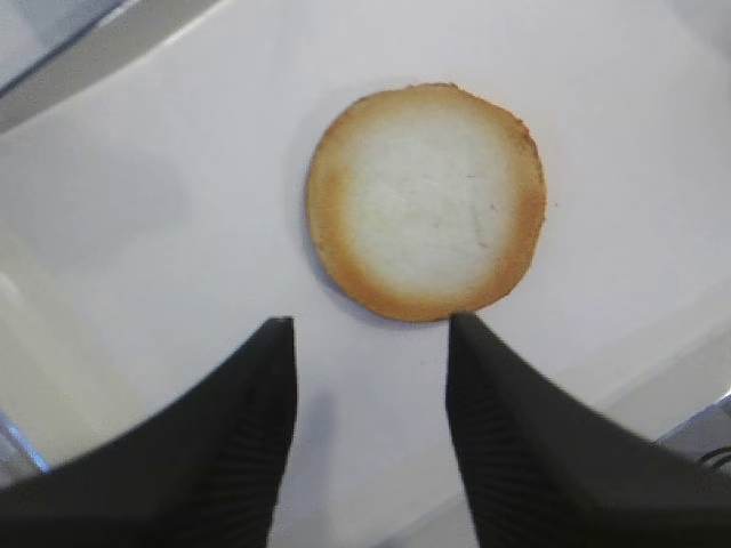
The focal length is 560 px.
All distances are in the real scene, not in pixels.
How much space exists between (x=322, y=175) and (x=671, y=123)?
0.481 feet

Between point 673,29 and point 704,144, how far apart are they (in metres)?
0.049

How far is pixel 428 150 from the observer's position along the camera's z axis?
21.5 centimetres

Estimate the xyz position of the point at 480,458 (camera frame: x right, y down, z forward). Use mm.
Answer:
(19, 36, 96)

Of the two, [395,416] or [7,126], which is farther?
[395,416]

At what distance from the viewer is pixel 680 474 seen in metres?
0.061

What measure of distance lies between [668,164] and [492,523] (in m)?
0.199

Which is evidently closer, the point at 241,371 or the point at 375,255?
the point at 241,371

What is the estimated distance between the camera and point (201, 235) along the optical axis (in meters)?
0.232

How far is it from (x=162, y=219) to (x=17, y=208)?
2.23 inches

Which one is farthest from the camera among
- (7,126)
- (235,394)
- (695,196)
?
(695,196)

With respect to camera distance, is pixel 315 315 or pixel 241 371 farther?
pixel 315 315

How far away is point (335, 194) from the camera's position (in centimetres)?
21.7

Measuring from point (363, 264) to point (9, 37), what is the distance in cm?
16.5

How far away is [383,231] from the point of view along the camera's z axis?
0.220 meters

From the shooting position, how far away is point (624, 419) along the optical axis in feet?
0.807

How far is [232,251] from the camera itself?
234 mm

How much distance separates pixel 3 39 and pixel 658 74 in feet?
0.860

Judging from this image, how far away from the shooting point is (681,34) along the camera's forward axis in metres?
0.229

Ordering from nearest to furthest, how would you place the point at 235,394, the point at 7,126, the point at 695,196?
the point at 235,394
the point at 7,126
the point at 695,196

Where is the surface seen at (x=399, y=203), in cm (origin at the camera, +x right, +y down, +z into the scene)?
(1.3, -1.7, 21.8)

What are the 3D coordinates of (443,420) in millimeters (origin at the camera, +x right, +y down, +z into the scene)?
(34, 77, 250)

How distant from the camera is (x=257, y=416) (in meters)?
0.086
